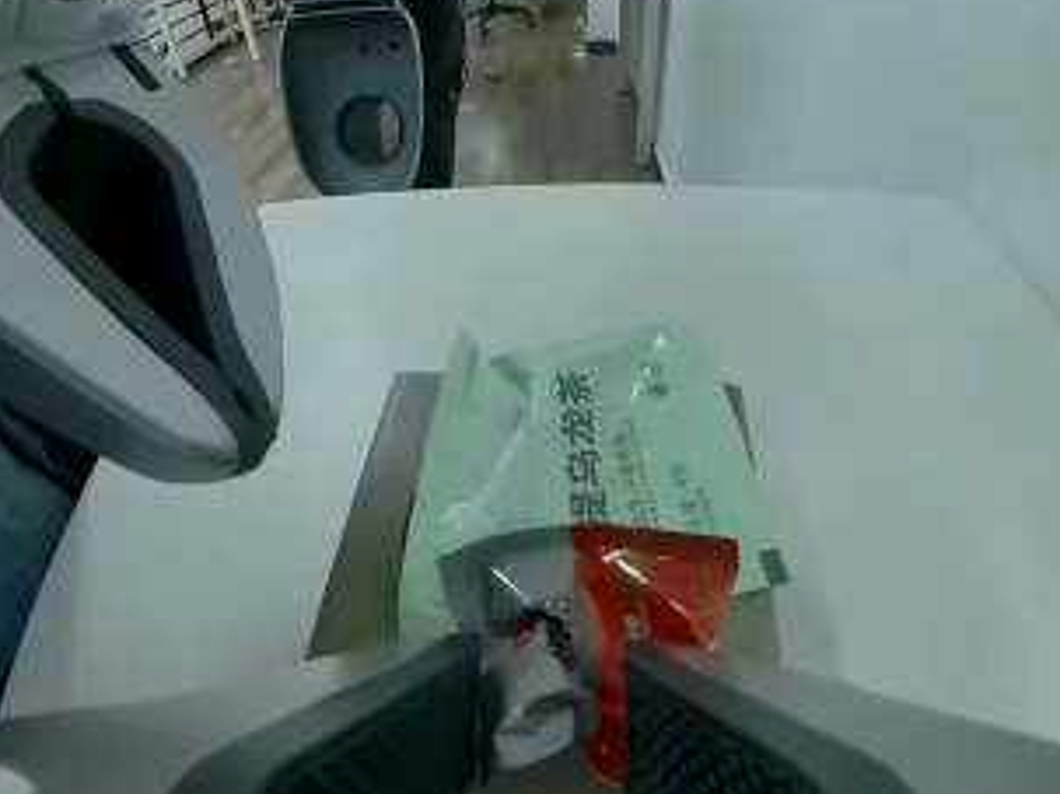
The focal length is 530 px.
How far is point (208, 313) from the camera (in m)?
0.103
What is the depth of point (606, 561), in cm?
12.2
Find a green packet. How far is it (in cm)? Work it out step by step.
Location: (617, 428)
Edges: (416, 488), (742, 444)
Size in pixels = sqrt((742 - 416)^2 + (488 - 444)^2) = 329 px
Actual size: about 9.1 cm
Depth = focal length * actual size / size in pixels = 530 * 9.1 / 329 = 14.7 cm
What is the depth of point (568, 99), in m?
2.660
